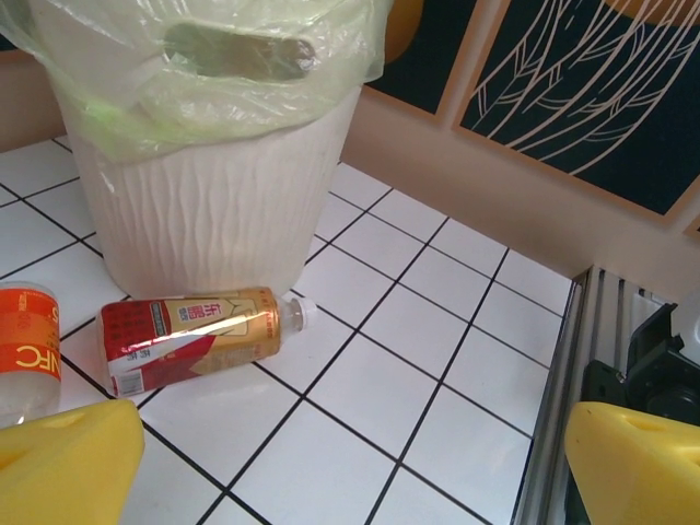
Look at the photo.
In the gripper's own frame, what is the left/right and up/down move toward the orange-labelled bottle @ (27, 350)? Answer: Left 23.1 cm, down 11.9 cm.
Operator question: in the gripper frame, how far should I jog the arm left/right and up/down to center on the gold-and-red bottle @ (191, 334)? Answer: Left 12.5 cm, down 12.7 cm.
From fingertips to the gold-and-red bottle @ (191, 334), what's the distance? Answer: 27.6 cm.
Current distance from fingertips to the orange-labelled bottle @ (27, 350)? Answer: 31.4 cm.
